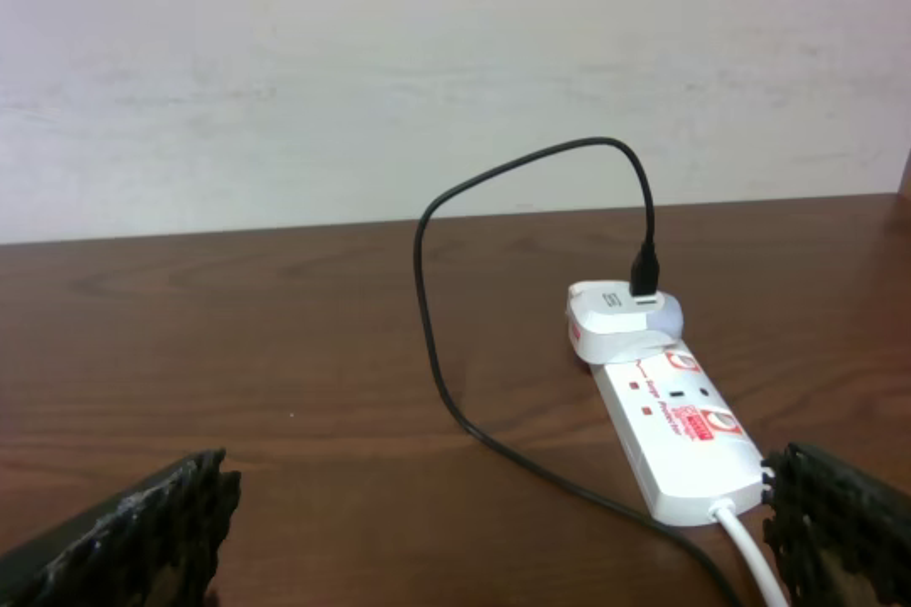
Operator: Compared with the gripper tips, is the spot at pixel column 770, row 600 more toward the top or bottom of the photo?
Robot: Bottom.
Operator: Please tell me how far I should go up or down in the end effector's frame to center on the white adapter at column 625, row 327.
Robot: 83 millimeters down.
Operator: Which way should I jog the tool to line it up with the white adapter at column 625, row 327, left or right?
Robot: Right.
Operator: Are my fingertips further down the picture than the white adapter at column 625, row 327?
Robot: Yes.
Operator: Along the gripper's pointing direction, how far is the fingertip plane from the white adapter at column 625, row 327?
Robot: 227 millimeters.
